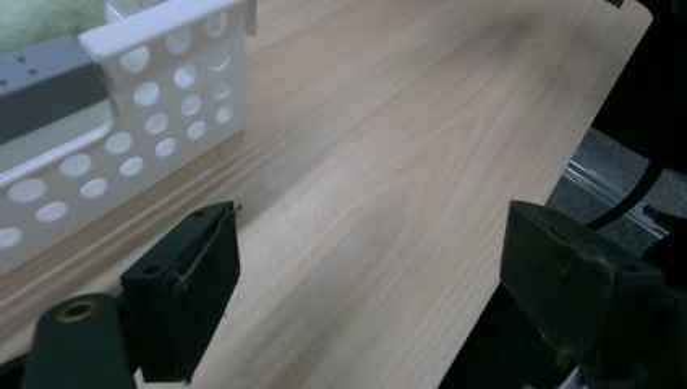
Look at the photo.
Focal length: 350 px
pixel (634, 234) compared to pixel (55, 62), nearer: pixel (55, 62)
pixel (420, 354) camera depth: 0.143 m
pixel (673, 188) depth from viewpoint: 1.142 m
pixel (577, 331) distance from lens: 0.069 m
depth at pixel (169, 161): 0.152 m
